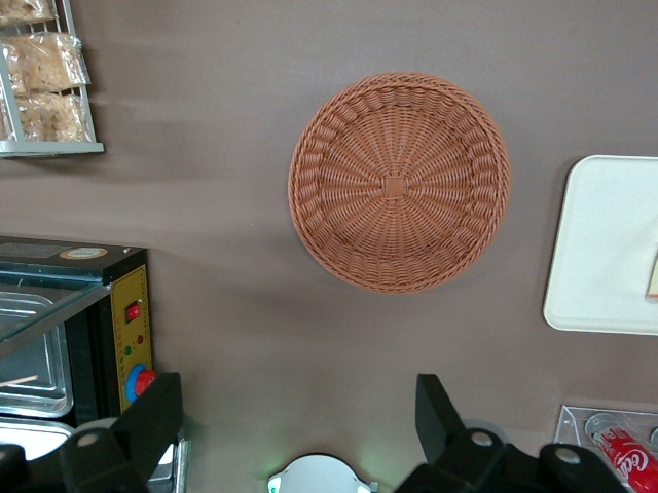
foreground pick, the spot at pixel (312, 305) vs the spot at pixel (209, 30) = The spot at pixel (209, 30).
the spot at pixel (506, 387) z-depth = 65.8 cm.
true distance the spot at pixel (298, 277) to the spot at pixel (325, 269) = 4.5 cm.
the spot at pixel (298, 277) range from camera = 62.9 cm.
measured depth of the spot at pixel (437, 141) = 55.0 cm.
depth reading for the spot at pixel (325, 269) = 62.3 cm.
